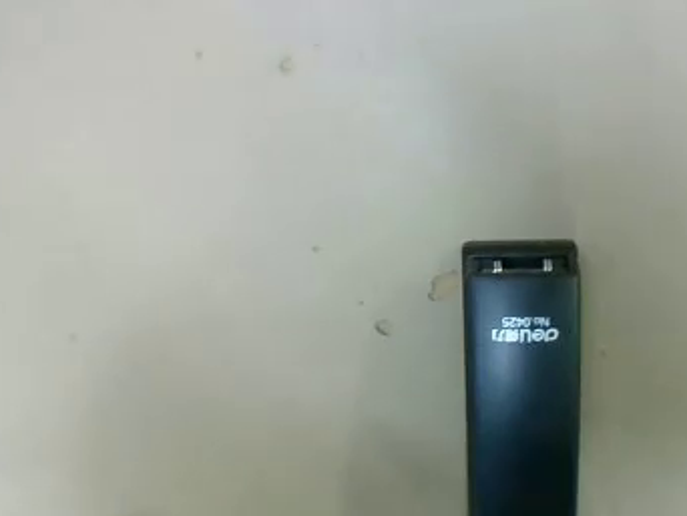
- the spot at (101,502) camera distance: 0.256m.
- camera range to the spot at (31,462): 0.258m.
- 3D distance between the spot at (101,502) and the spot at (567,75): 0.220m.
